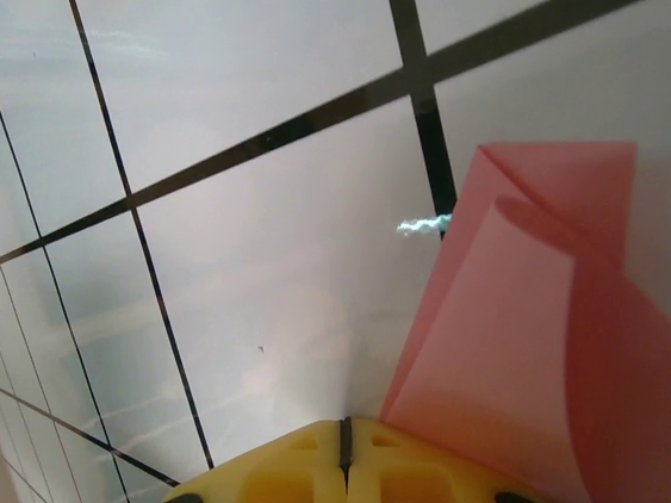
(1) depth check: the paper at <528, 336> vs point <66, 495>, which is farther
Answer in JSON.
Solution: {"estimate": "point <66, 495>"}
(2) Work out how far point <365, 141> is from the camera's viewpoint. Report lengths in centimeters. Answer in JSON.
Solution: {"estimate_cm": 7.4}
(3) Is point <360, 6> nearer the camera than point <7, 428> is? Answer in JSON.
Solution: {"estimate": true}
(4) Point <360, 167> or point <165, 482>: which one is nearer the camera? Answer in JSON.
Solution: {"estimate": "point <360, 167>"}
(5) How far away does point <12, 110> sit from the point where this was shot? Report lengths in centimeters. Answer in JSON.
Solution: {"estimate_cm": 18.7}
